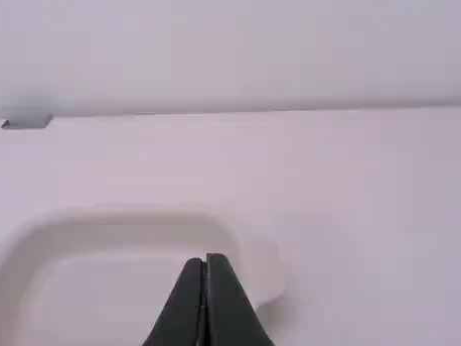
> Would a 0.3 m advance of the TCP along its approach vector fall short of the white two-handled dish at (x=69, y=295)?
no
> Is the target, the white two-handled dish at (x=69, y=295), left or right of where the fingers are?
left
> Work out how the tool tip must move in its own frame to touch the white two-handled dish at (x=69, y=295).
left: 0.109 m / down: 0.180 m / forward: 0.155 m
